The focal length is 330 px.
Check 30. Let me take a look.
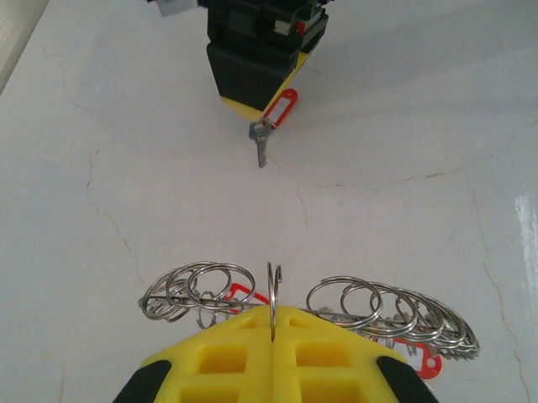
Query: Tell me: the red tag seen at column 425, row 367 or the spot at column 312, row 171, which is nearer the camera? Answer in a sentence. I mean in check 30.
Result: Between the spot at column 312, row 171 and the red tag seen at column 425, row 367, the nearer to the camera turns out to be the red tag seen at column 425, row 367.
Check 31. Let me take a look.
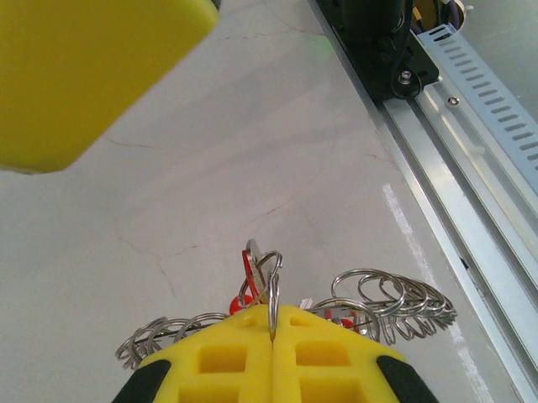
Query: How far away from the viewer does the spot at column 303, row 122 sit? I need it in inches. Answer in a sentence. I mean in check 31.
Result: By my estimate, the spot at column 303, row 122 is 13.2 in from the camera.
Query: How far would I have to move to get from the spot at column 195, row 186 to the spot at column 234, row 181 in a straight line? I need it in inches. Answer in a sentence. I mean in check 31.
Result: A string stretched from the spot at column 195, row 186 to the spot at column 234, row 181 would measure 1.5 in.
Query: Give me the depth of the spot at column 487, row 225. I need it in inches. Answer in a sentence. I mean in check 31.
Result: The distance between the lens and the spot at column 487, row 225 is 10.1 in.
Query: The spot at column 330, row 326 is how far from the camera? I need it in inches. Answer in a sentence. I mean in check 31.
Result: The depth at the spot at column 330, row 326 is 3.0 in.
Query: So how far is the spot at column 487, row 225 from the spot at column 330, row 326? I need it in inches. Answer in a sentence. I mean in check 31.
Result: The distance from the spot at column 487, row 225 to the spot at column 330, row 326 is 9.4 in.
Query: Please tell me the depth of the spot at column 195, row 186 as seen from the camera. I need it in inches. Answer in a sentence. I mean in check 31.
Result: The spot at column 195, row 186 sits 12.7 in from the camera.
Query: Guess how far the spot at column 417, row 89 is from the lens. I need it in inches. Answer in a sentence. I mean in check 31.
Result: Along the camera's viewing axis, the spot at column 417, row 89 is 12.5 in out.
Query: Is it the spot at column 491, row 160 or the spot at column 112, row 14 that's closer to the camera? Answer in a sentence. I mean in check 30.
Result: Between the spot at column 491, row 160 and the spot at column 112, row 14, the one that comes first in depth is the spot at column 491, row 160.
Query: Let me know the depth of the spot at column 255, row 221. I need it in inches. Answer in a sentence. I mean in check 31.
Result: Along the camera's viewing axis, the spot at column 255, row 221 is 11.6 in out.
